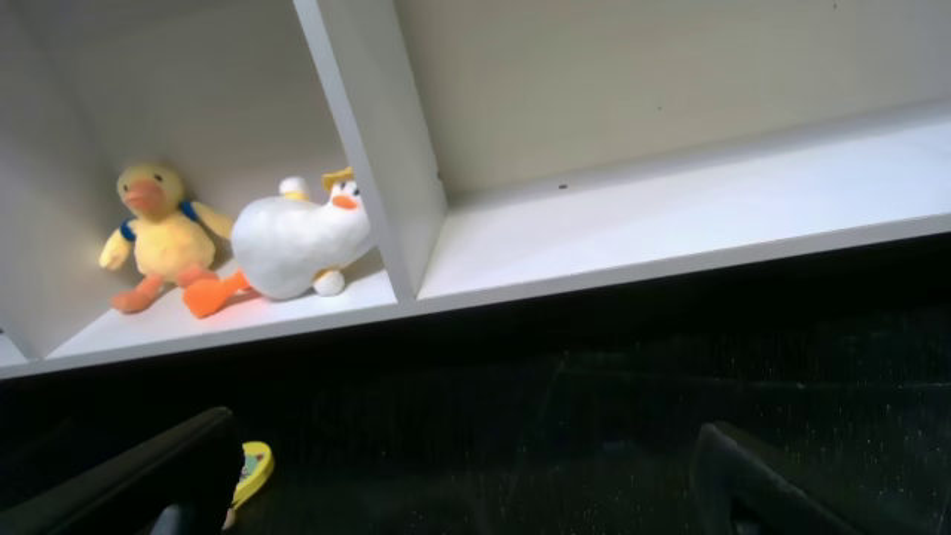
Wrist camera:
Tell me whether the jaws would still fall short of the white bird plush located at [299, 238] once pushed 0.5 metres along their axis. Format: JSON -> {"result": false}
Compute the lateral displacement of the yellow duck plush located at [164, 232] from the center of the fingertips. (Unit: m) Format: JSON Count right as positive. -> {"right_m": -0.282}
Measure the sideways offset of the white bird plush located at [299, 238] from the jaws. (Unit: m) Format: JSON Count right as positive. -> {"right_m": -0.126}
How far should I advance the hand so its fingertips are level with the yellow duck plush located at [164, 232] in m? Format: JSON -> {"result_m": 0.318}
